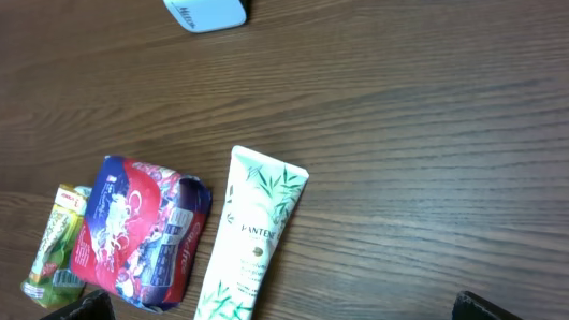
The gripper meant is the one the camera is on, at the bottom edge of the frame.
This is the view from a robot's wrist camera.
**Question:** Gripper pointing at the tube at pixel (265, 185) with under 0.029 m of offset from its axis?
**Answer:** nope

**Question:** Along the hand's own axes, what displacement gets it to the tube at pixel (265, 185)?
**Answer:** 0.014 m left; 0.057 m down; 0.203 m forward

